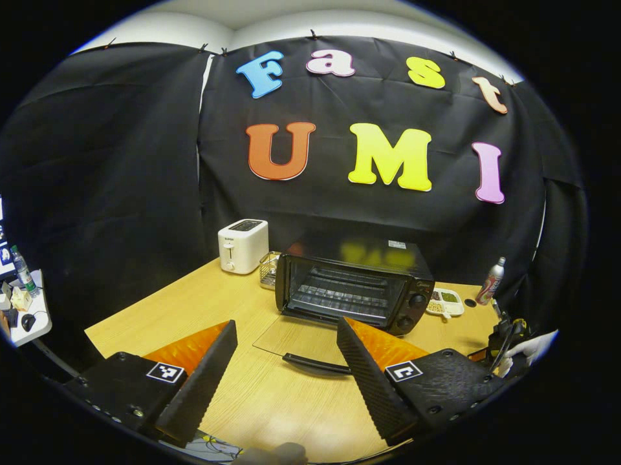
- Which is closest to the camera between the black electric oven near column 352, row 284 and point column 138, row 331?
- point column 138, row 331
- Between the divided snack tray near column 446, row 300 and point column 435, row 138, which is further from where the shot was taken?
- point column 435, row 138
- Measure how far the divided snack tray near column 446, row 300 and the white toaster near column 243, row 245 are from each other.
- 25.2 inches
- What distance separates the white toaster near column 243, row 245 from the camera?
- 23.2 inches
